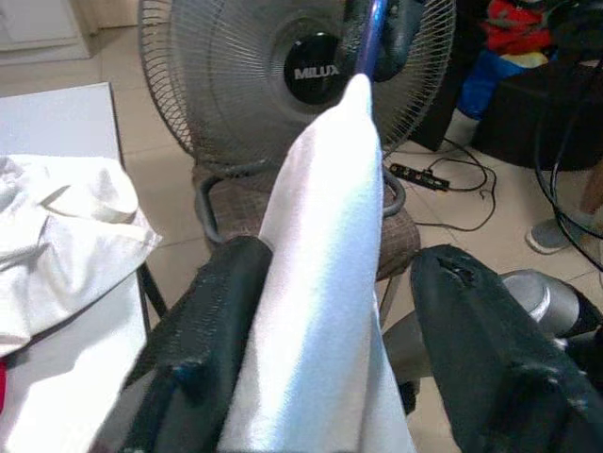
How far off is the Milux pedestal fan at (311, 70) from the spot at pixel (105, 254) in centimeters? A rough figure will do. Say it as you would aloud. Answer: Forty centimetres
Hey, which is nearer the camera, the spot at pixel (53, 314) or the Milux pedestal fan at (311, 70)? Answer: The spot at pixel (53, 314)
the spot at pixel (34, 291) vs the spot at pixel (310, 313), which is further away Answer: The spot at pixel (34, 291)
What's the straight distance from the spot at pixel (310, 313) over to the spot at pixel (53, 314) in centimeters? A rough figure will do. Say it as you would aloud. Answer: Twenty-eight centimetres
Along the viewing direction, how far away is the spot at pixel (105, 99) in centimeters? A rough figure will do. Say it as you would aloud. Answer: Fifty centimetres
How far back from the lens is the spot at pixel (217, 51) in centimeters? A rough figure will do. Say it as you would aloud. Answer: Fifty-three centimetres
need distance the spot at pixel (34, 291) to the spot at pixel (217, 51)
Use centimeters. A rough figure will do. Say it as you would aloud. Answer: Forty centimetres
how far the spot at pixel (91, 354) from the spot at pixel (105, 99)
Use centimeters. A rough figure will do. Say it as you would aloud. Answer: Thirty-seven centimetres
